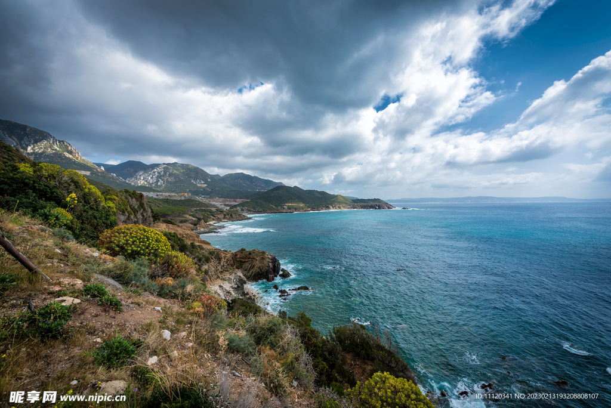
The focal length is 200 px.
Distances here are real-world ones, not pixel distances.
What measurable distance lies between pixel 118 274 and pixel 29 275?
3698 mm

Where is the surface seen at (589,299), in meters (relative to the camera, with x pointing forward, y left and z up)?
(19.86, -28.87, -9.66)

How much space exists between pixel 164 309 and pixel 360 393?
27.2ft

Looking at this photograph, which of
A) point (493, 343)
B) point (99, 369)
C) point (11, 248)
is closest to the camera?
point (99, 369)

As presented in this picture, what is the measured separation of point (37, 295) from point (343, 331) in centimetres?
1317

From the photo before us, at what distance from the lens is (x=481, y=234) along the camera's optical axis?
55.2 meters

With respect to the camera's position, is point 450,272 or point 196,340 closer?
point 196,340

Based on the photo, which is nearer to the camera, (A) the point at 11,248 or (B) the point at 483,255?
(A) the point at 11,248

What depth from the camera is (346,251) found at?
4069 centimetres

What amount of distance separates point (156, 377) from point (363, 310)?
759 inches

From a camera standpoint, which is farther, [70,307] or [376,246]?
[376,246]

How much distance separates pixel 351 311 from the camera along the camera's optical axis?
1919 centimetres

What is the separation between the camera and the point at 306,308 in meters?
19.9

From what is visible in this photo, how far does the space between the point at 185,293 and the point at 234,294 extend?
31.6ft

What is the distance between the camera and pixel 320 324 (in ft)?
56.4

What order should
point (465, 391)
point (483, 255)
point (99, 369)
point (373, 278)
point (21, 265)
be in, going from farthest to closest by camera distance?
point (483, 255) → point (373, 278) → point (465, 391) → point (21, 265) → point (99, 369)

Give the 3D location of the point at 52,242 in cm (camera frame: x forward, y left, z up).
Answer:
(817, 1056, -161)

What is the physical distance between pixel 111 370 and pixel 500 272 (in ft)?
131

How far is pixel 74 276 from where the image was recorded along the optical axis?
6.58 m

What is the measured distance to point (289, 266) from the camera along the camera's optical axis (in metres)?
32.6

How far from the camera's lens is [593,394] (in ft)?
35.0

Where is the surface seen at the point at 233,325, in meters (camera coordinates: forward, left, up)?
(8.37, 3.08, -5.19)

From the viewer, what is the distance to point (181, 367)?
13.3 feet
